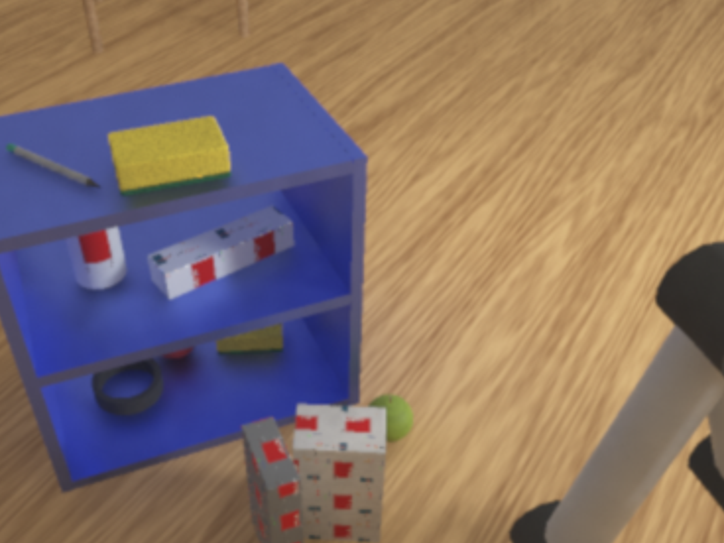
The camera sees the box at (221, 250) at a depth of 93.6 cm.
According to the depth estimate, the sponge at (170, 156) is 76.1 cm from the camera.
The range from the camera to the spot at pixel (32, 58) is 195.3 cm.
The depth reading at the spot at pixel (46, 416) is 85.0 cm.
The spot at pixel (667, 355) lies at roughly 57.0 cm from the camera.
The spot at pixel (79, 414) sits 101.1 cm from the camera.
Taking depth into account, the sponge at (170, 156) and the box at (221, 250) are 19.7 cm apart.
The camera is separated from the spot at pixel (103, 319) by 89.1 cm.
